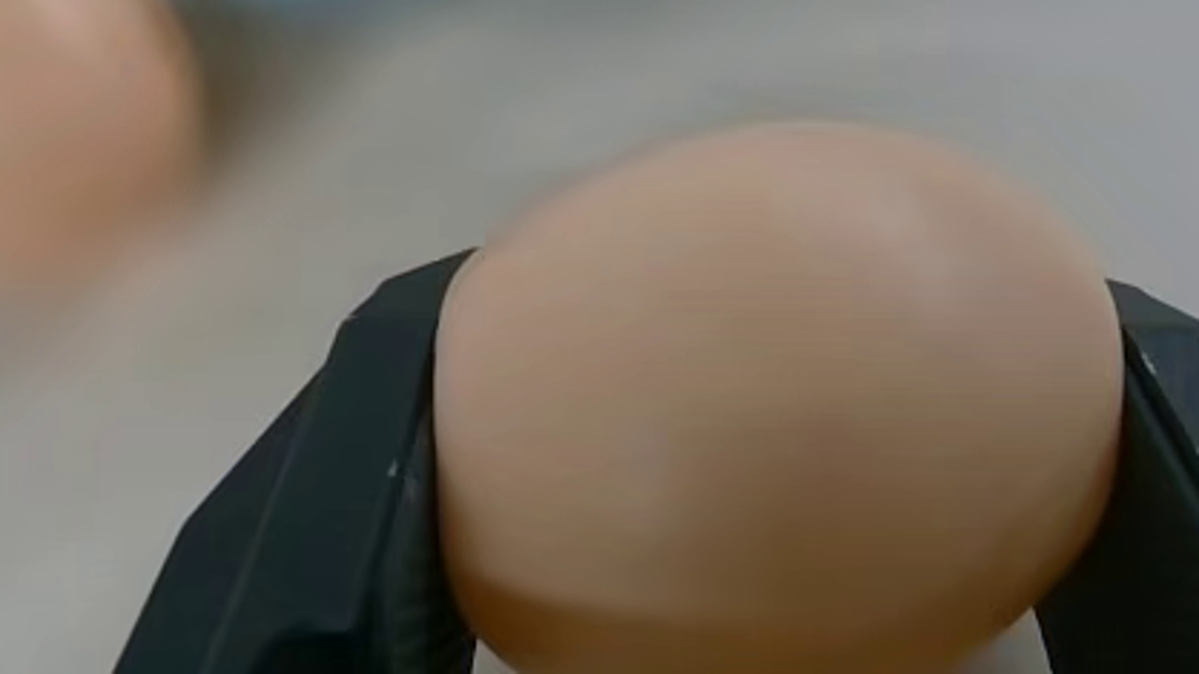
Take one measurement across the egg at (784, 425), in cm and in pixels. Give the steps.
Physical span ≈ 4.2 cm
Edges: (434, 425), (1117, 425)
Apparent span = 1117 - 434 = 683 px
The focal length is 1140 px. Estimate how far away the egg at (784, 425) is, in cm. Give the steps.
Distance = focal length × physical span / apparent span = 1140 × 4.2 / 683 = 7.0 cm
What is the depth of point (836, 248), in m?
0.07
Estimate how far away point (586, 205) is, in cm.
7.6
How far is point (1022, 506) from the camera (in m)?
0.07
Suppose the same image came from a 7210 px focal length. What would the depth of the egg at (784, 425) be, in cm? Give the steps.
Distance = focal length × physical span / apparent span = 7210 × 4.2 / 683 = 44.3 cm
